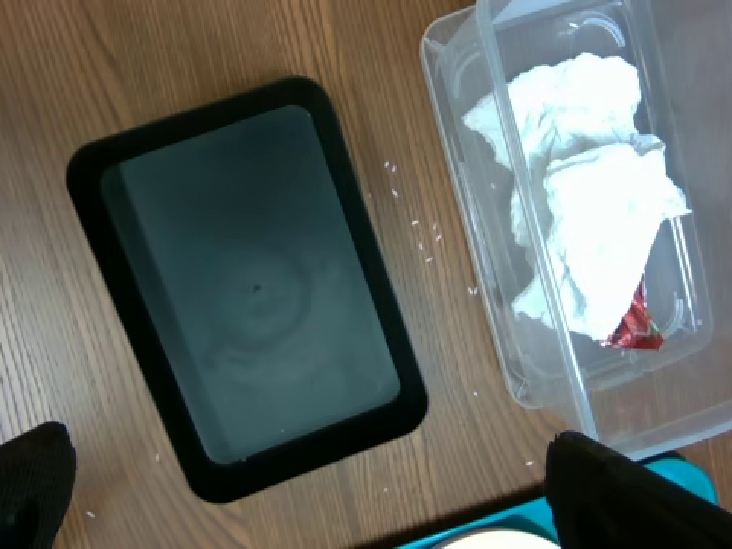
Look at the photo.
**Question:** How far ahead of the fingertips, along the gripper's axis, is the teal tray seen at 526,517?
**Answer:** 22.2 centimeters

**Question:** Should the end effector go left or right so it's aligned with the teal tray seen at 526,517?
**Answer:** right

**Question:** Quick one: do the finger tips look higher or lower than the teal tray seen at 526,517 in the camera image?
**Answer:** higher

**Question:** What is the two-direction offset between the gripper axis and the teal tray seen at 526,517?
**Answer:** right 18.7 centimeters, down 30.5 centimeters

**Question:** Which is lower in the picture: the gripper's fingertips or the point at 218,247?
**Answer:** the gripper's fingertips

